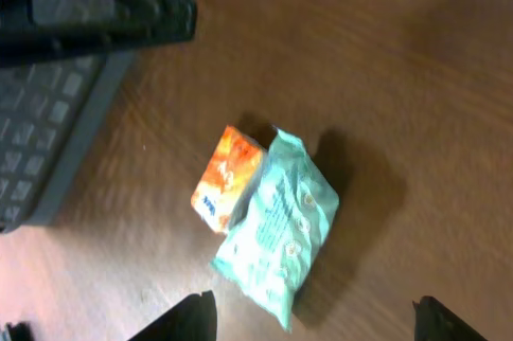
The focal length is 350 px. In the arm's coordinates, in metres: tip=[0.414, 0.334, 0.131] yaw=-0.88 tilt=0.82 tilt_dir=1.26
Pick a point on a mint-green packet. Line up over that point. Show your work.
Mint-green packet: pixel (270, 247)
Spot straight below the gripper: (419, 291)
Error right in the picture ≈ -0.083 m
Error up in the picture ≈ 0.027 m
Picture right, in the arm's axes = (cos(yaw), sin(yaw)) = (cos(-0.88), sin(-0.88)) = (0.637, -0.771)
Picture up, in the arm's axes = (-sin(yaw), cos(yaw)) = (0.771, 0.637)
Move = error right × picture right + error up × picture up = -0.083 × (0.637, -0.771) + 0.027 × (0.771, 0.637) = (-0.032, 0.081) m
New position = tip + move = (0.414, 0.334) + (-0.032, 0.081) = (0.382, 0.415) m
Length of the move = √((-0.032)² + 0.081²) = 0.087 m
Already lined up (within 0.02 m)? 0.087 ≥ 0.02, so no
